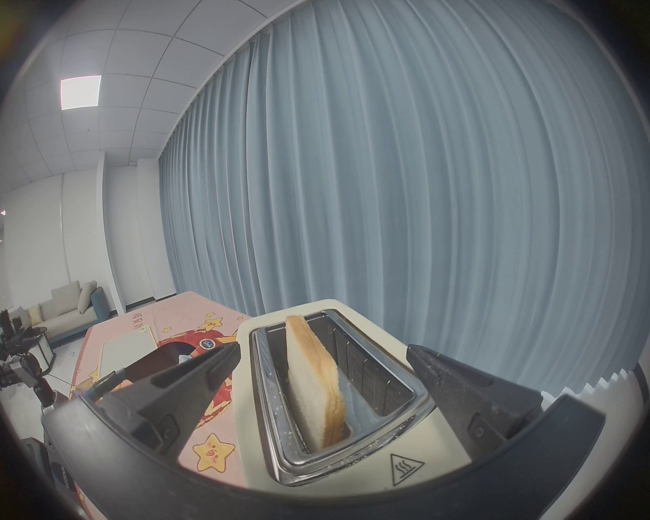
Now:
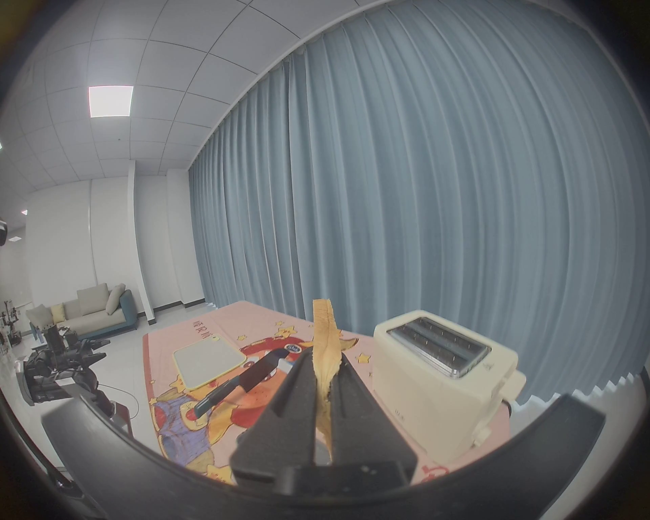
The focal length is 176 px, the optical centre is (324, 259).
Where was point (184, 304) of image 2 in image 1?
[156, 299]
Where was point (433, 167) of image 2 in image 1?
[394, 134]
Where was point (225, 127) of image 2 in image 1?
[192, 112]
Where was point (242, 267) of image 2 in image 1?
[205, 258]
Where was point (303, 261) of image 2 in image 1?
[258, 248]
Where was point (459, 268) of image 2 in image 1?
[427, 251]
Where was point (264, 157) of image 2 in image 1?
[223, 140]
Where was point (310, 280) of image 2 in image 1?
[267, 269]
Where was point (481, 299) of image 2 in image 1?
[455, 288]
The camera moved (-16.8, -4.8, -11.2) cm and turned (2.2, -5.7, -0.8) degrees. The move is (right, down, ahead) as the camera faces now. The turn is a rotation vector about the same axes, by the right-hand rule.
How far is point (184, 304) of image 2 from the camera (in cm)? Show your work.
Match in image 1: (156, 299)
Lens distortion: too large to triangulate
Depth ≈ 293.6 cm
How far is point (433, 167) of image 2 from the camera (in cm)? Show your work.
Match in image 1: (394, 134)
Lens distortion: too large to triangulate
Depth ≈ 72.7 cm
